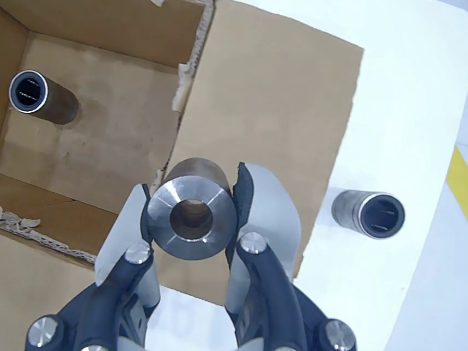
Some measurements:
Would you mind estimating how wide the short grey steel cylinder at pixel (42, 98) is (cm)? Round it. Around 5cm, I'd say.
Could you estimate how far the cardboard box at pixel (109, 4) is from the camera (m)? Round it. About 0.24m.
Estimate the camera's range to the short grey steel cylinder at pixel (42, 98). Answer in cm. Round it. 30cm or so.
